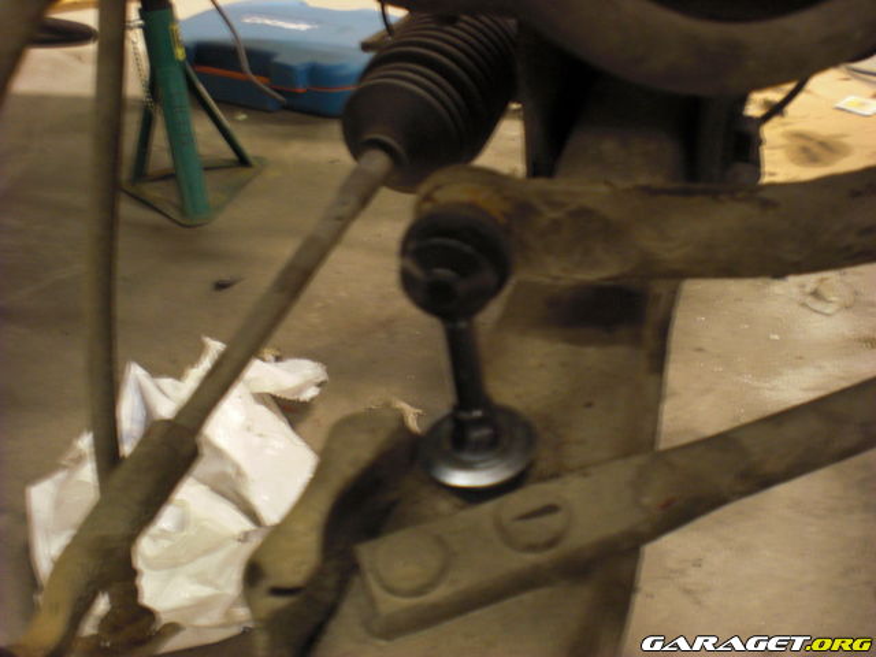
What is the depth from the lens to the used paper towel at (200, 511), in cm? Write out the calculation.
Edge pixels: (292, 358), (171, 647)
Real span across the view ≈ 25.7 cm
Span in pixels = √((292 - 171)² + (647 - 358)²) = 313 px
Focal length ≈ 960 px
Depth = focal length × real span / span in pixels = 960 × 25.7 / 313 = 78.8 cm
